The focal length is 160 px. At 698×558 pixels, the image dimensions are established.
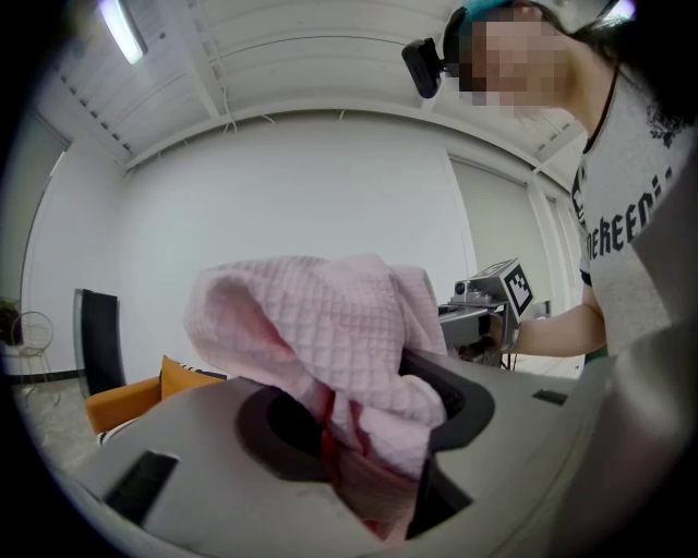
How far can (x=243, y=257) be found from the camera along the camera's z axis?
3.034 ft

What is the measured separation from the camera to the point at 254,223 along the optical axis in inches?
38.12

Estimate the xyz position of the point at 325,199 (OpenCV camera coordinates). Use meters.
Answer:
(-0.180, -0.531, 1.017)

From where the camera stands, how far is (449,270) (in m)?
0.96

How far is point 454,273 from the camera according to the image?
96.3 cm

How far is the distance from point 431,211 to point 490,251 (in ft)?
2.29

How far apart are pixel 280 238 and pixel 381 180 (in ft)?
2.64

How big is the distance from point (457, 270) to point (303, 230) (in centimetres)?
101.5

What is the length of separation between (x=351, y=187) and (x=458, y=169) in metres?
1.23

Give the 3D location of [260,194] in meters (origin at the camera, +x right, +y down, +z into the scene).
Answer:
(-0.662, -0.613, 1.009)

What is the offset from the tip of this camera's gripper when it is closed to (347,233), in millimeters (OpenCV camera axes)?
(-41, -336, 867)

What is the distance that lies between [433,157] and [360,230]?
1036 mm

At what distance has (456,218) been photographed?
1.05 m

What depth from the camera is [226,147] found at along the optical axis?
1.09m

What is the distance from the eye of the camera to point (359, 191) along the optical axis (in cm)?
104.3

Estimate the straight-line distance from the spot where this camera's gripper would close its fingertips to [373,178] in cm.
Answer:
125.2

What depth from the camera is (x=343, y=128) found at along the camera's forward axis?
45.77 inches

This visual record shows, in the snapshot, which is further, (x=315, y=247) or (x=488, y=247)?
(x=488, y=247)

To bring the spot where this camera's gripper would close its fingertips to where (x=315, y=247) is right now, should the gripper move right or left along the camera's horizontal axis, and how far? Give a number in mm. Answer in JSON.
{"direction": "left", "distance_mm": 228}

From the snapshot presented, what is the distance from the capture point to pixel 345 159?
1092mm

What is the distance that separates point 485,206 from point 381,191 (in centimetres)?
112.8

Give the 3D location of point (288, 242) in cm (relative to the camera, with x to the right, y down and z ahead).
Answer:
(-39.2, -23.0, 95.2)
